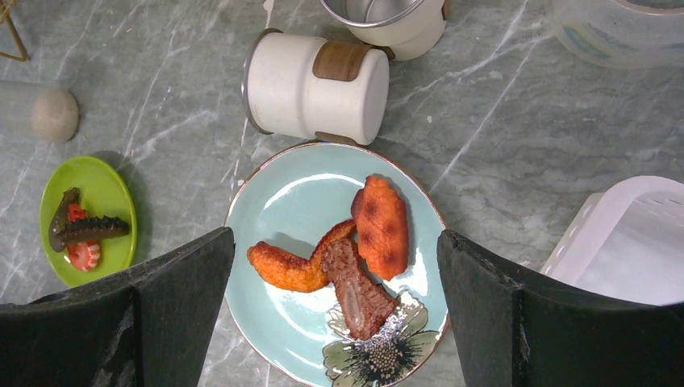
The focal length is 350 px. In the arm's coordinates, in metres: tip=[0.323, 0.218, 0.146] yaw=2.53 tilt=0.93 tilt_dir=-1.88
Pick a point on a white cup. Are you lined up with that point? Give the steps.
White cup: at (314, 80)
Spot straight below the gripper: (397, 218)
Gap right in the image ≈ -0.042 m
Gap up in the image ≈ 0.089 m
Image right, in the arm's axes = (cos(yaw), sin(yaw)) = (cos(2.53), sin(2.53)) = (-0.819, 0.574)
Image up, in the arm's axes = (-sin(yaw), cos(yaw)) = (-0.574, -0.819)
Move = gap right * image right + gap up * image up = -0.042 * (-0.819, 0.574) + 0.089 * (-0.574, -0.819) = (-0.017, -0.097) m
Target = tip + move = (0.323, 0.218) + (-0.017, -0.097) = (0.306, 0.121) m
Length of the move = sqrt((-0.017)^2 + (-0.097)^2) = 0.098 m
Lined up (within 0.02 m)? 0.098 >= 0.02, so no
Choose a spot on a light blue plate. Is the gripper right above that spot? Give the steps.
Light blue plate: at (295, 195)
Spot straight below the gripper: (397, 218)
Gap right in the image ≈ -0.090 m
Gap up in the image ≈ 0.015 m
Image right, in the arm's axes = (cos(yaw), sin(yaw)) = (cos(2.53), sin(2.53)) = (-0.819, 0.574)
Image up, in the arm's axes = (-sin(yaw), cos(yaw)) = (-0.574, -0.819)
Move = gap right * image right + gap up * image up = -0.090 * (-0.819, 0.574) + 0.015 * (-0.574, -0.819) = (0.065, -0.064) m
Target = tip + move = (0.323, 0.218) + (0.065, -0.064) = (0.388, 0.154) m
Length of the move = sqrt(0.065^2 + (-0.064)^2) = 0.091 m
Lined up (within 0.02 m)? 0.091 >= 0.02, so no
